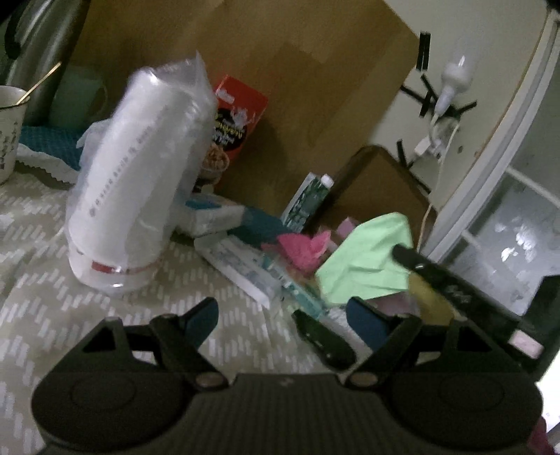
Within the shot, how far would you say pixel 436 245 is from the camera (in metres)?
0.74

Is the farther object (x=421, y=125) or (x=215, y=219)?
(x=421, y=125)

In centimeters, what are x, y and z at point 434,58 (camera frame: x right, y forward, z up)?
(36.2, 44.1, 44.0)

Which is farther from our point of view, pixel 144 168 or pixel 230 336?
pixel 230 336

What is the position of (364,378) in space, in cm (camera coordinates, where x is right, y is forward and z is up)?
(2.1, 6.0, -3.7)

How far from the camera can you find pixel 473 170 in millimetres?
648

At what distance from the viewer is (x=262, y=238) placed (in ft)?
1.30

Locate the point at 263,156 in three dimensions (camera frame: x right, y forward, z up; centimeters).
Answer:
(-4.4, 49.5, 16.5)

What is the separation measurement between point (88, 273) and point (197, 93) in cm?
14.3

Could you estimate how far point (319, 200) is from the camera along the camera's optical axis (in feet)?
1.67

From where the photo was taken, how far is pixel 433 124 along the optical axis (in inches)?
18.48

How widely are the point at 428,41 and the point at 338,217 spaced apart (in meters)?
0.50

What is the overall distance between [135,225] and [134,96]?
3.20 inches

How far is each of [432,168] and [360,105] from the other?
304 millimetres

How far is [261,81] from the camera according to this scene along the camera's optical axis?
1.342ft

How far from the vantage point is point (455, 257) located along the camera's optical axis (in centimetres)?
68.2

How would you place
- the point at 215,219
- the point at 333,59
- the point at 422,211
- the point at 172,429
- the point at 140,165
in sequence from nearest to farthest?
1. the point at 172,429
2. the point at 140,165
3. the point at 215,219
4. the point at 333,59
5. the point at 422,211

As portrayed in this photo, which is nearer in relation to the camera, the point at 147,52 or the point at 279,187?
the point at 147,52

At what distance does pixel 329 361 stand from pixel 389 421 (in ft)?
0.69

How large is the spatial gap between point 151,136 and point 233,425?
143 millimetres

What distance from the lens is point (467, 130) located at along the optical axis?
1.894 ft

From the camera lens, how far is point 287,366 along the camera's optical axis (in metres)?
0.22

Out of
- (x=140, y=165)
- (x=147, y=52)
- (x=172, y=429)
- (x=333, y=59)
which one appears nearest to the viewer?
(x=172, y=429)
